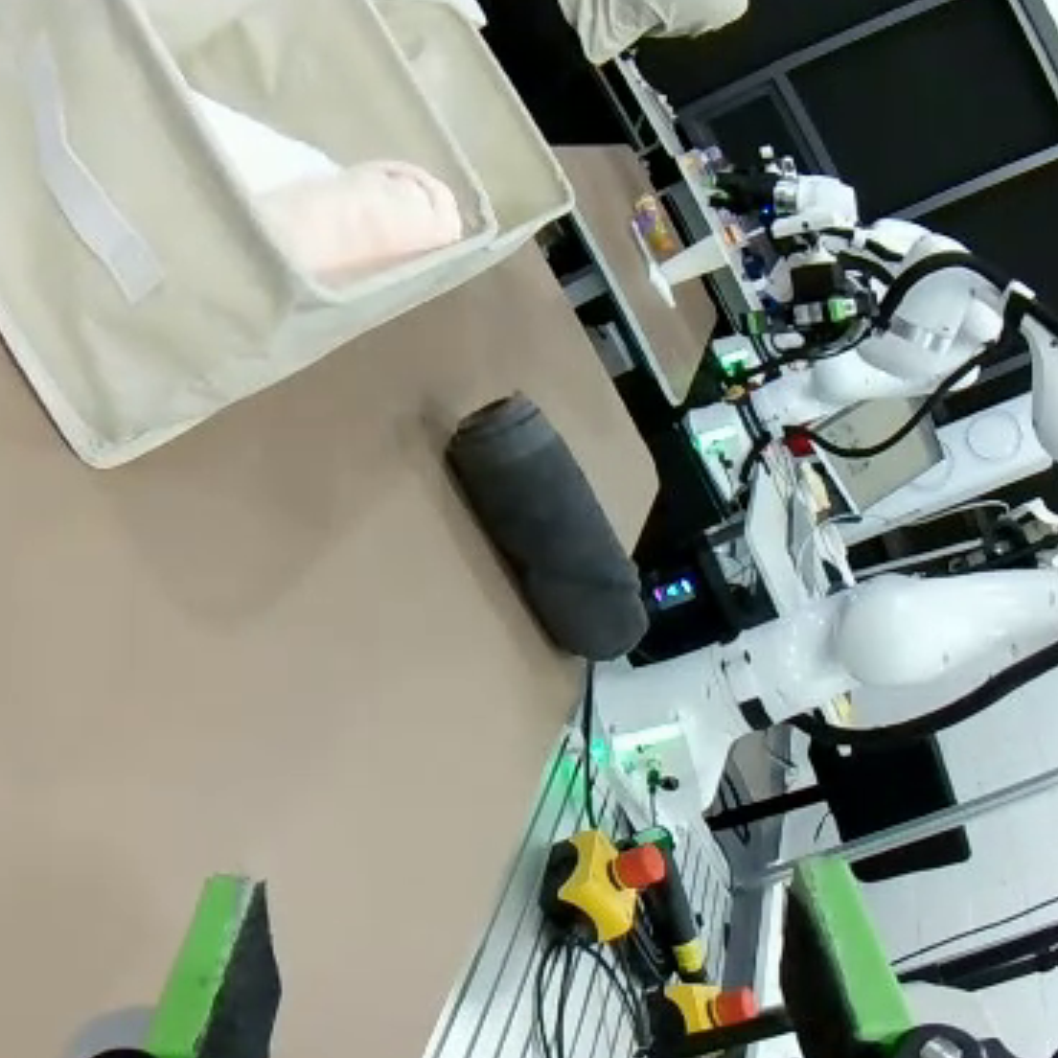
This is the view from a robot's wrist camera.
Which is further into the scene, the grey towel or the basket?
the grey towel
From the image, estimate how long the grey towel really is. [inches]
8.3 inches
will need to grip the grey towel, how wide is it
[inches]
3.4 inches
